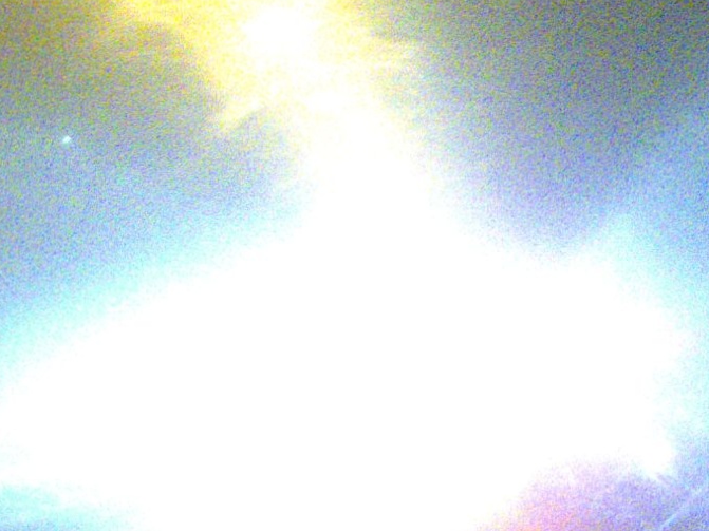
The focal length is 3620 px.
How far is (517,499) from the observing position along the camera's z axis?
1461 inches

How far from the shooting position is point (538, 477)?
37.2 metres

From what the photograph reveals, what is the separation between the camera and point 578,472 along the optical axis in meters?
37.2

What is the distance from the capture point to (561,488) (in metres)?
37.2

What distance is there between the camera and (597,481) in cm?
3726

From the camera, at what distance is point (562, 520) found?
37076 millimetres
